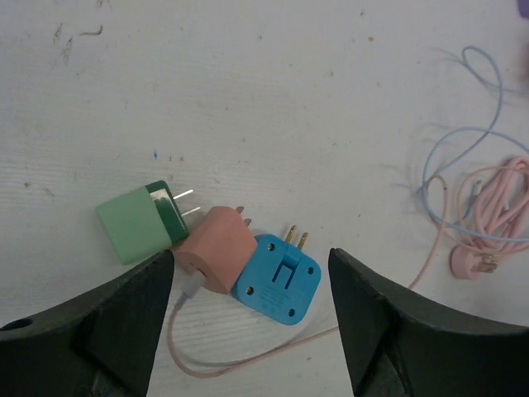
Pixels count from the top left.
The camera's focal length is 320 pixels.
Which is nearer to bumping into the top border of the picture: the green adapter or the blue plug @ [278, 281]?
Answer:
the green adapter
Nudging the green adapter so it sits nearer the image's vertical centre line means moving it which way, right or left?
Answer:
right
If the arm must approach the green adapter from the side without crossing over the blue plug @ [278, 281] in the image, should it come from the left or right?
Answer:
left
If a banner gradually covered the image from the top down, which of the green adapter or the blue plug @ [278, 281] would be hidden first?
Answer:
the green adapter
